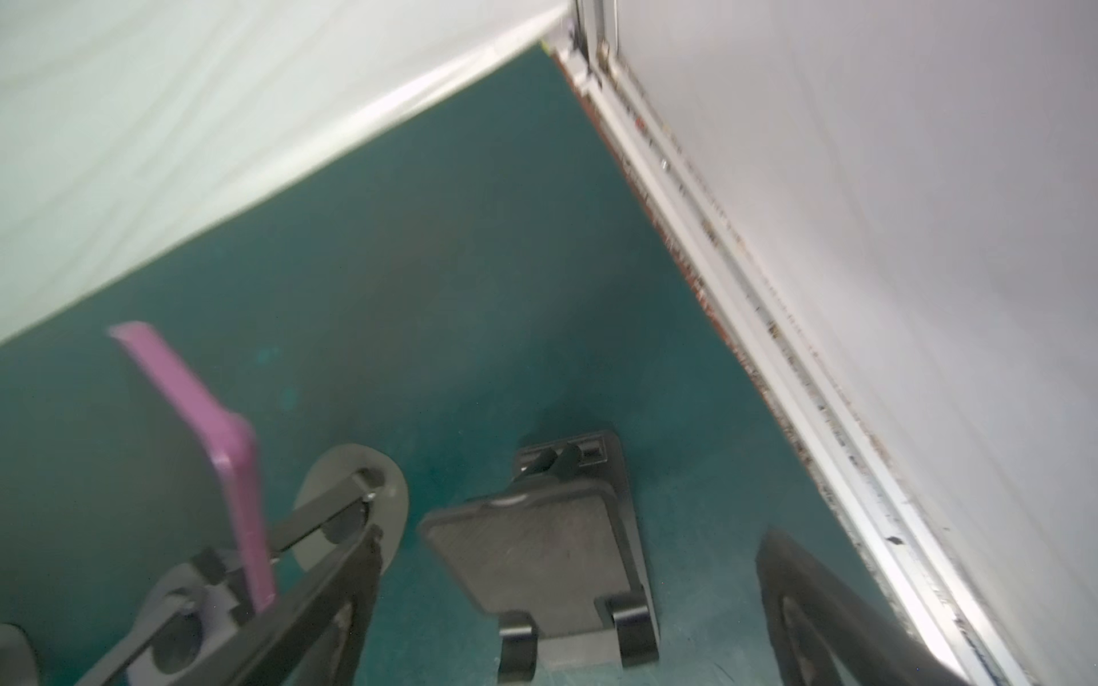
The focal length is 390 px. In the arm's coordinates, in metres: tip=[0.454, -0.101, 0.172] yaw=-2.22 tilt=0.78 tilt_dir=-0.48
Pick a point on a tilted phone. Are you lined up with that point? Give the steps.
Tilted phone: pixel (207, 426)
Going straight down, the gripper lands at: (581, 526)
Error right in the image ≈ -0.107 m
Error up in the image ≈ 0.029 m
Image right, in the arm's axes = (cos(yaw), sin(yaw)) = (cos(-2.22), sin(-2.22)) = (-0.605, -0.797)
Image up, in the arm's axes = (-sin(yaw), cos(yaw)) = (0.797, -0.605)
Move = error right · image right + error up · image up = -0.107 · (-0.605, -0.797) + 0.029 · (0.797, -0.605) = (0.088, 0.068) m
Target = tip + move = (0.454, -0.101) + (0.088, 0.068) = (0.542, -0.033) m
Length of the move = √(0.088² + 0.068²) = 0.111 m
Lined up (within 0.02 m)? 0.111 ≥ 0.02, so no
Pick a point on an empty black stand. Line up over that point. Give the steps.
Empty black stand: pixel (535, 547)
Going straight down, the gripper lands at: (581, 526)
Error right in the image ≈ -0.018 m
Error up in the image ≈ -0.008 m
Image right, in the arm's axes = (cos(yaw), sin(yaw)) = (cos(-2.22), sin(-2.22)) = (-0.605, -0.797)
Image up, in the arm's axes = (-sin(yaw), cos(yaw)) = (0.797, -0.605)
Move = error right · image right + error up · image up = -0.018 · (-0.605, -0.797) + (-0.008) · (0.797, -0.605) = (0.005, 0.019) m
Target = tip + move = (0.454, -0.101) + (0.005, 0.019) = (0.459, -0.082) m
Length of the move = √(0.005² + 0.019²) = 0.01965 m
Lined up already (within 0.02 m)? 0.01965 < 0.02, so yes
